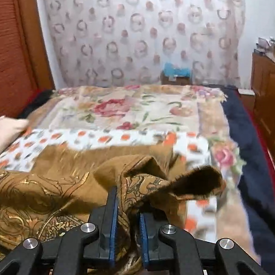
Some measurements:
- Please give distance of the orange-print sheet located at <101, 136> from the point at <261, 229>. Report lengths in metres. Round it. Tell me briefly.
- Going straight from the orange-print sheet located at <101, 136> to the point at <261, 229> covers 0.54 m.
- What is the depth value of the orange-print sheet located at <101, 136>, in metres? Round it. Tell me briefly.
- In this image, the depth of the orange-print sheet located at <101, 136> is roughly 0.43 m.
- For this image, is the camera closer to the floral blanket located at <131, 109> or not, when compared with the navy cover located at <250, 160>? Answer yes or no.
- No
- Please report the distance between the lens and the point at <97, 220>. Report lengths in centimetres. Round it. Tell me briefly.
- The range from the camera to the point at <97, 220> is 8 cm.
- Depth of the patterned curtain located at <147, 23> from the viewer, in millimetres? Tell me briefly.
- The camera is separated from the patterned curtain located at <147, 23> by 1771 mm.
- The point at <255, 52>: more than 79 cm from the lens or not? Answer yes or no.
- Yes
